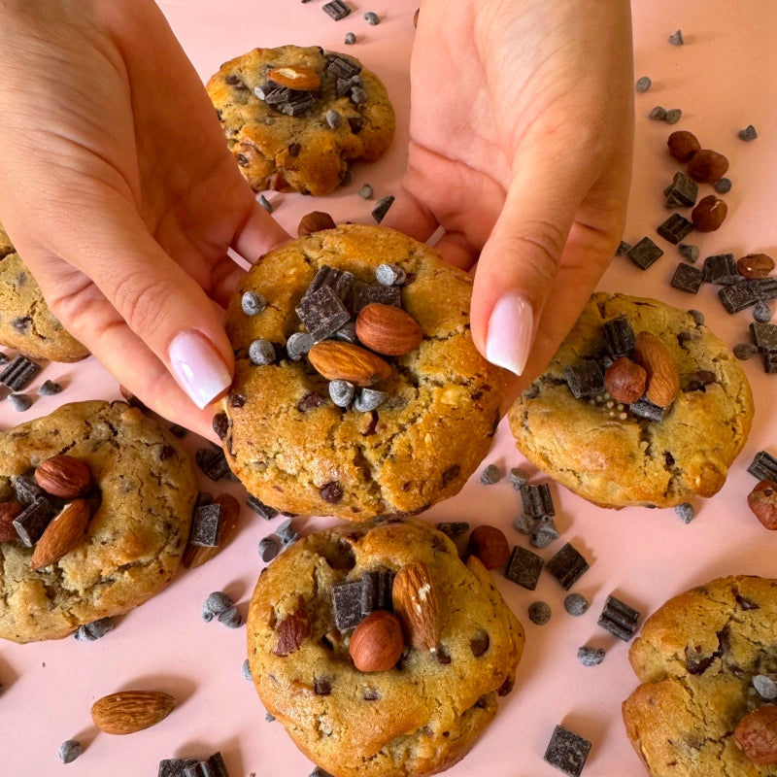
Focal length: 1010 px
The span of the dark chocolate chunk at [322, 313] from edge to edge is 1.2 centimetres.
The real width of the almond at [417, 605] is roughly 1.2 centimetres.
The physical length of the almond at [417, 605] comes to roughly 2.4 centimetres.
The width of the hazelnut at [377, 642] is 1.4 centimetres.
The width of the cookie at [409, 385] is 7.4 centimetres.
